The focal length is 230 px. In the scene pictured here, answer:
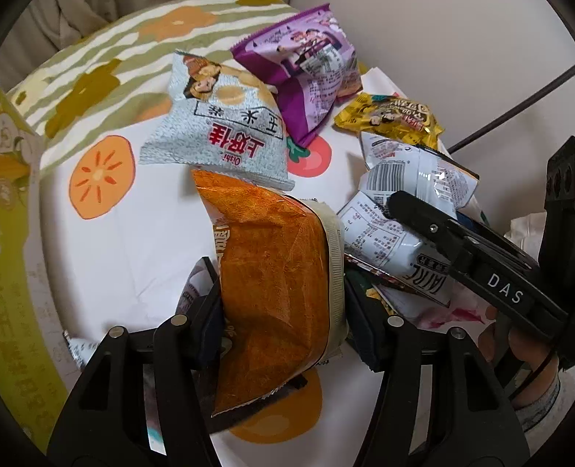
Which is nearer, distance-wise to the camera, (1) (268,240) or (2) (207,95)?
(1) (268,240)

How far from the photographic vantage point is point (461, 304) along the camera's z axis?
0.11 meters

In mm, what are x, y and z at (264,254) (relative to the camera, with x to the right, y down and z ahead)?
(-9, 8, 90)

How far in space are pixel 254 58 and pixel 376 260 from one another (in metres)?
0.18

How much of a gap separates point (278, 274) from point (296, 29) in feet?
0.66

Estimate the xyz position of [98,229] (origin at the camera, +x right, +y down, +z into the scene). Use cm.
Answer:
(-16.5, -0.1, 14.5)

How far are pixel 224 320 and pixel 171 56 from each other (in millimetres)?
680

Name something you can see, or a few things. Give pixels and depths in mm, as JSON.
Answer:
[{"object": "orange bag", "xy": [270, 289], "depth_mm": 88}, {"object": "fruit-print cloth", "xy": [116, 230], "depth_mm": 149}]

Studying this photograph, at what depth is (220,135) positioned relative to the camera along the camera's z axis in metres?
0.14

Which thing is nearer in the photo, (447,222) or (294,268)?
(294,268)

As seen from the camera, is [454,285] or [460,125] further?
[460,125]

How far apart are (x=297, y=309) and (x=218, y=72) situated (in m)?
0.18

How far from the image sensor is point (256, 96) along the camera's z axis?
0.486 ft

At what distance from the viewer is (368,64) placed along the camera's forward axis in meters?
0.63

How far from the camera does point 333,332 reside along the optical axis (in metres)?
0.09

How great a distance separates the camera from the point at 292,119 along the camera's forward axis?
191 millimetres

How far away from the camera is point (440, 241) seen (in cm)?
10.7

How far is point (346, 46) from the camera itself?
147mm
